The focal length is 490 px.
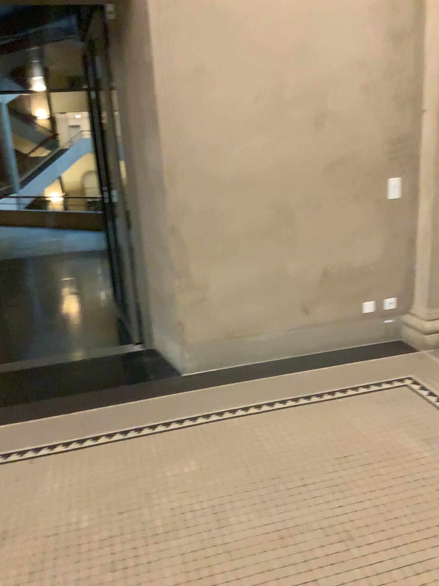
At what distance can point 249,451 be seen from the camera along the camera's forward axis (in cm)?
254

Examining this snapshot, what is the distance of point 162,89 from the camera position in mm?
3008

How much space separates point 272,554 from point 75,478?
1052 mm

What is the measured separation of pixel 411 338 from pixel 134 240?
2.19m

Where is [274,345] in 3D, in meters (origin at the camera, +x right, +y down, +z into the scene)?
(0.41, 0.44, 3.61)

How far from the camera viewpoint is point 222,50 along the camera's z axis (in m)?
2.99

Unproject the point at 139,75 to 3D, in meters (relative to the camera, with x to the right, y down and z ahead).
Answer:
(-0.50, -1.32, 3.06)

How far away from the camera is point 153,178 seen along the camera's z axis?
326cm

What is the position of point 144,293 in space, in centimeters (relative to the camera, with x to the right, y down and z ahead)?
(-57, 5, 376)

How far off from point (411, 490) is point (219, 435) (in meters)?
1.01

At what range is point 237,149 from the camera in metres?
3.17

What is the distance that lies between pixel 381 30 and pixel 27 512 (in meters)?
3.44

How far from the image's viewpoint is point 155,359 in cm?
378

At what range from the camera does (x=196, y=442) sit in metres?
2.65

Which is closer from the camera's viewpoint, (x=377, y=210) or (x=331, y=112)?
(x=331, y=112)

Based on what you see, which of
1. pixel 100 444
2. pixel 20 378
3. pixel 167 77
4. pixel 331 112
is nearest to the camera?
pixel 100 444

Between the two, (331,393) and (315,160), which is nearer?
(331,393)

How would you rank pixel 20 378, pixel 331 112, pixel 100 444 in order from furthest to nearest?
pixel 20 378
pixel 331 112
pixel 100 444

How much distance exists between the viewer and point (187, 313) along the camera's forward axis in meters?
3.38

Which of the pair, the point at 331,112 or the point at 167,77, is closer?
the point at 167,77

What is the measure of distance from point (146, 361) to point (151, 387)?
46 cm

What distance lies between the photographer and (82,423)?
2.90 metres

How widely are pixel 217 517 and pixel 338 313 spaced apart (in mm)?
1987
